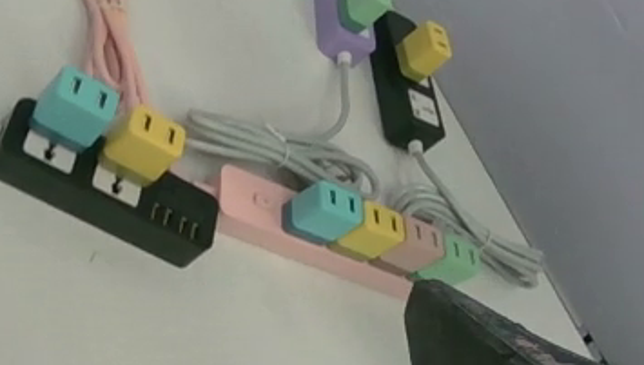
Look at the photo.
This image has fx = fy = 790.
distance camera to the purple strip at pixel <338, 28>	77.0 cm.
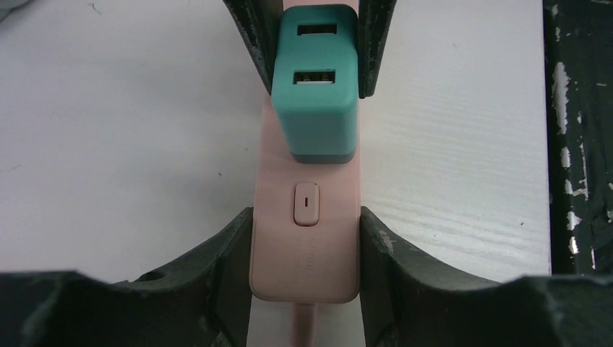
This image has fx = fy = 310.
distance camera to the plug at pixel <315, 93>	9.0 cm.
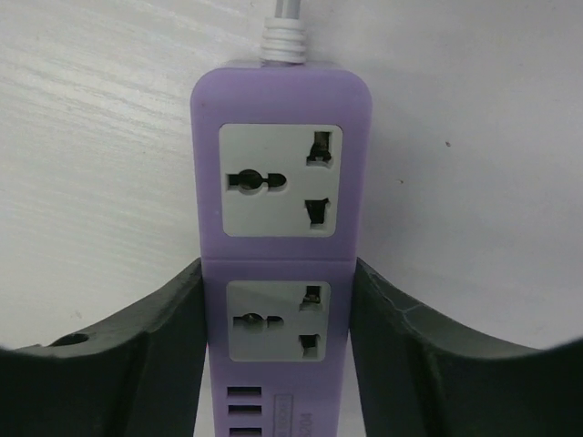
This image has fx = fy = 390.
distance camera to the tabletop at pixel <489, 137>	14.0 cm.
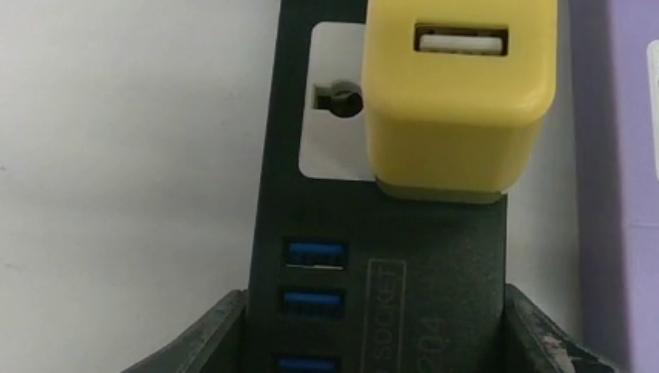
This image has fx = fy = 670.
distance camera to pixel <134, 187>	17.2 cm.
